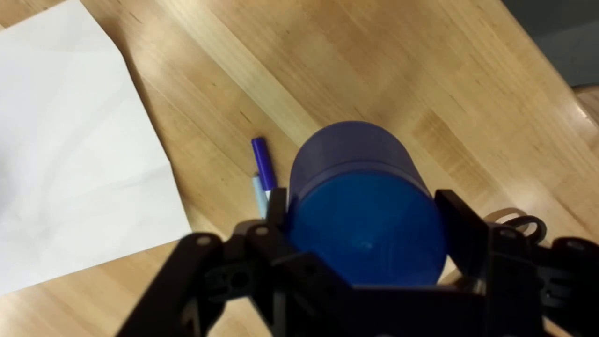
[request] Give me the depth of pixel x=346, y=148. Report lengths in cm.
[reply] 16.0
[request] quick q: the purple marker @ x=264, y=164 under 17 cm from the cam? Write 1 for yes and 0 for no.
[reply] 0
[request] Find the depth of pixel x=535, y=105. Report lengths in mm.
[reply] 296
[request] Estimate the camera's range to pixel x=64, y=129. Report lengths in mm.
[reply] 295
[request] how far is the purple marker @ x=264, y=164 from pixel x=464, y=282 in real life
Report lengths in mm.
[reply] 215
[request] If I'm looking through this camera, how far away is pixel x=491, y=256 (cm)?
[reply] 10.2
